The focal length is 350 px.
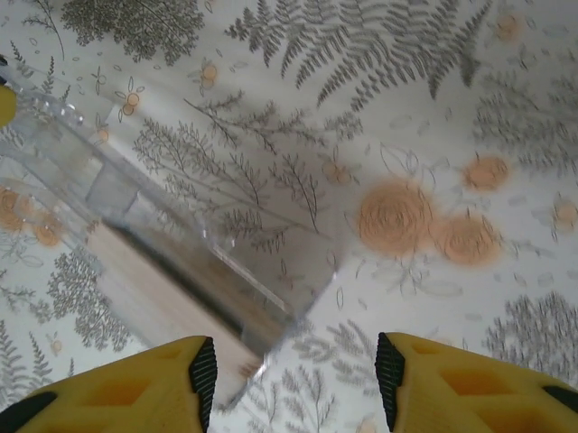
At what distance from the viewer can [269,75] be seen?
0.23m

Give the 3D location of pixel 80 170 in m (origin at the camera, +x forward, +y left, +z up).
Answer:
(0.261, 0.157, 0.034)

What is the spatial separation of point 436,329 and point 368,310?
0.04 meters

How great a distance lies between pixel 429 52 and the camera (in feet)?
0.67

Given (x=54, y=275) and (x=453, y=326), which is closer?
(x=453, y=326)

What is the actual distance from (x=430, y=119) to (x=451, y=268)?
0.283 feet

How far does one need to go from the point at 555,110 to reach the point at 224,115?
19.2 cm

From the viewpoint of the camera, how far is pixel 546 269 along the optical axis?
0.19 meters

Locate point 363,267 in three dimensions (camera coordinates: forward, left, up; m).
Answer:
(0.212, -0.043, -0.031)

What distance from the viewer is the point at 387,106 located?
0.684ft

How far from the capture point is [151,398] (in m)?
0.06

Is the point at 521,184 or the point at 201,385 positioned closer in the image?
the point at 201,385

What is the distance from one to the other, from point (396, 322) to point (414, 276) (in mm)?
29

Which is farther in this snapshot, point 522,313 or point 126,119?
point 126,119

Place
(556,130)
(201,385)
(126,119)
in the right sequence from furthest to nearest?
1. (126,119)
2. (556,130)
3. (201,385)

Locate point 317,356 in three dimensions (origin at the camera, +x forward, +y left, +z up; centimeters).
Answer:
(21.9, -1.6, -8.7)

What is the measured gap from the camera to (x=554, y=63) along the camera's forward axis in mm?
188

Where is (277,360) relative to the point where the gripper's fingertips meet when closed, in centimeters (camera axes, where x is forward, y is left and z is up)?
(13.2, 1.0, -5.7)

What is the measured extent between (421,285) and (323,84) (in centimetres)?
13.4

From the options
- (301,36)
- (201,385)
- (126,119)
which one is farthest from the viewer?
(126,119)

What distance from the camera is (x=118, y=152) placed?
0.25 m

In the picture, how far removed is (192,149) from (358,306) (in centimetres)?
14.9

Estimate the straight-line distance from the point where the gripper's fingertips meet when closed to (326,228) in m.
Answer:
0.13

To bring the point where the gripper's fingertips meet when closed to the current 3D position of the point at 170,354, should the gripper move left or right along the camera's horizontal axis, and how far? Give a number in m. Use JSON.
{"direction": "left", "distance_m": 0.029}

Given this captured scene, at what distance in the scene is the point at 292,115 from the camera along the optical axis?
0.730 ft

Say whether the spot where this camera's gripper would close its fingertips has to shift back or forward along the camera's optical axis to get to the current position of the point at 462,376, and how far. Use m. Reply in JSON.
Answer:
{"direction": "back", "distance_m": 0.022}

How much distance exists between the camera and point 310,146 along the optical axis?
0.721 feet
